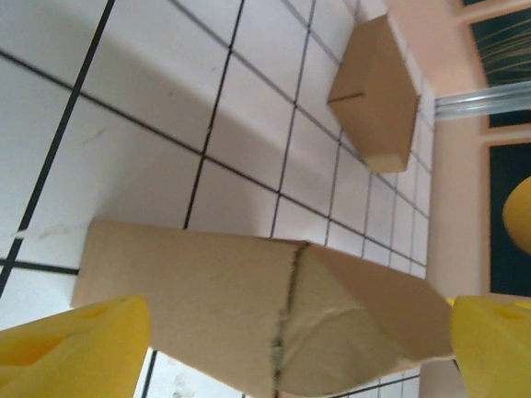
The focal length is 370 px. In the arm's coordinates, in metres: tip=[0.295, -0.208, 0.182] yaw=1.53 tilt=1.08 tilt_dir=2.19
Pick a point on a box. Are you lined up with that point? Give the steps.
Box: pixel (248, 311)
Where the gripper would land if lowered vertically: (27, 265)
Offset right in the image: about 0.023 m
Offset up in the image: about -0.010 m
Image right, in the arm's axes = (cos(yaw), sin(yaw)) = (cos(1.53), sin(1.53)) = (0.041, 0.999)
Image up, in the arm's axes = (-sin(yaw), cos(yaw)) = (-0.999, 0.041)
Move = offset right * image right + offset up * image up = 0.023 * (0.041, 0.999) + (-0.010) * (-0.999, 0.041) = (0.011, 0.023) m
Goal = tip + move = (0.295, -0.208) + (0.011, 0.023) = (0.306, -0.185) m
Distance to move = sqrt(0.011^2 + 0.023^2) = 0.025 m
Lined up (within 0.02 m)? 0.025 >= 0.02, so no
